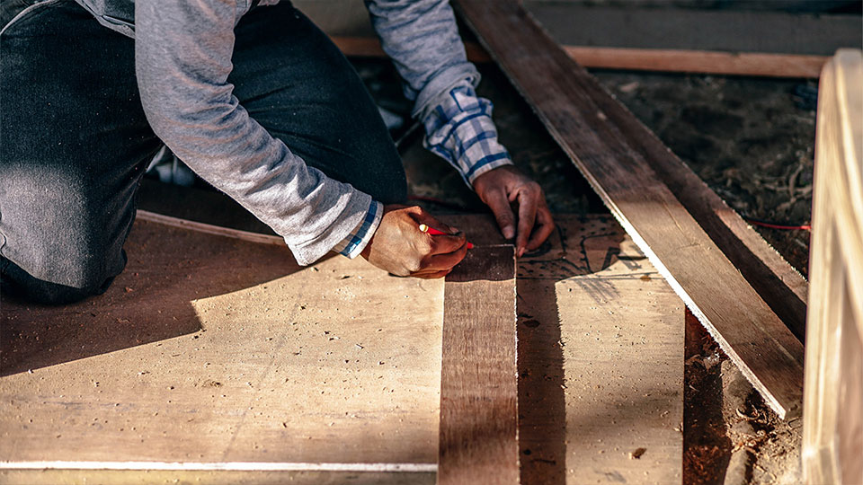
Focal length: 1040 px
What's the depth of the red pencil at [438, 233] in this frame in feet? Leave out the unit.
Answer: 5.8
